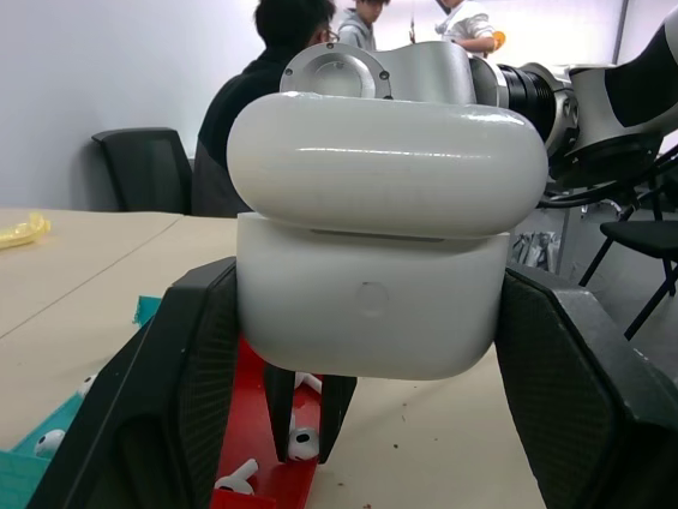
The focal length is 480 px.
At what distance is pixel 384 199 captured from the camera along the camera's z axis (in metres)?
0.078

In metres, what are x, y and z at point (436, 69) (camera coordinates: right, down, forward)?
(0.048, -0.092, 0.232)

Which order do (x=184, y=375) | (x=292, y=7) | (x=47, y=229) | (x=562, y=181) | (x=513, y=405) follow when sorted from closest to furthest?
(x=184, y=375) < (x=513, y=405) < (x=562, y=181) < (x=47, y=229) < (x=292, y=7)

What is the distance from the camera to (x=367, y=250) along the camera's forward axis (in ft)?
0.277

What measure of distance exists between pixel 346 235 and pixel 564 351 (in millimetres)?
40

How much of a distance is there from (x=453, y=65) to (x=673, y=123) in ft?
0.544

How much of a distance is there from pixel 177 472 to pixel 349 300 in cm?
3.9

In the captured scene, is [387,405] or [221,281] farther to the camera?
[387,405]

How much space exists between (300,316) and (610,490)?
0.053 metres

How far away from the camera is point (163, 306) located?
0.075 meters

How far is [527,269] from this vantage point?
0.094 meters

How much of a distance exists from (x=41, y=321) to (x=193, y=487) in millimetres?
451

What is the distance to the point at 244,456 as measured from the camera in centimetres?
27.2

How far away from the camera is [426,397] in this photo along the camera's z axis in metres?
0.354

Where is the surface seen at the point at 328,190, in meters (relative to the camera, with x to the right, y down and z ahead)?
(-0.002, -0.011, 0.078)

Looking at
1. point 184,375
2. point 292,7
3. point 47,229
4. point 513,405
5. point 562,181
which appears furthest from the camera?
point 292,7

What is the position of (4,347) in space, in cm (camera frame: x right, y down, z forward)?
(-28.2, 7.8, 39.2)

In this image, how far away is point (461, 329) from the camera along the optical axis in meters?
0.086

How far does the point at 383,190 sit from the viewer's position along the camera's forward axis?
0.077 metres

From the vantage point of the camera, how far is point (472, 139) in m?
0.078

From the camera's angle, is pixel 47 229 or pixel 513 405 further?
pixel 47 229

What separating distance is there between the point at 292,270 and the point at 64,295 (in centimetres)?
49.1
